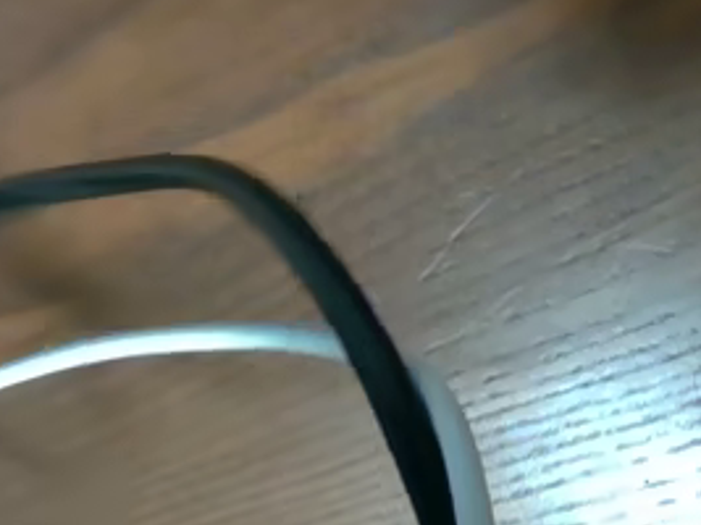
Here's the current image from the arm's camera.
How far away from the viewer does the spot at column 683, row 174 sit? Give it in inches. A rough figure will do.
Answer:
6
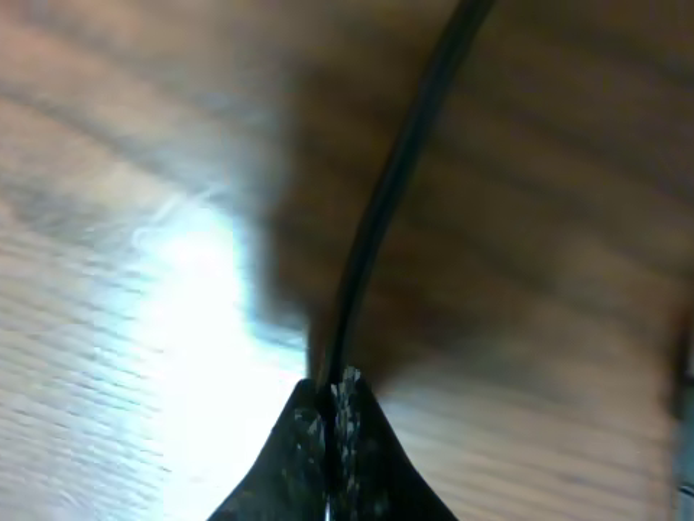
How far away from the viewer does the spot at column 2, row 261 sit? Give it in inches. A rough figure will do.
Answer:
4
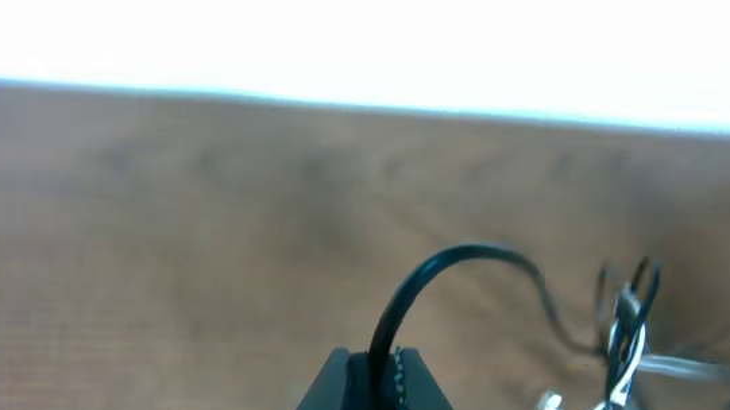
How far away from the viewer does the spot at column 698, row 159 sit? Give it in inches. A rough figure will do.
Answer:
25
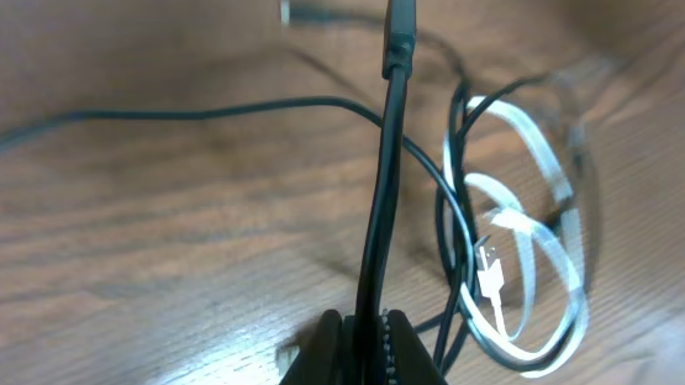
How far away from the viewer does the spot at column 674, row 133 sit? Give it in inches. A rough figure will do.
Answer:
13
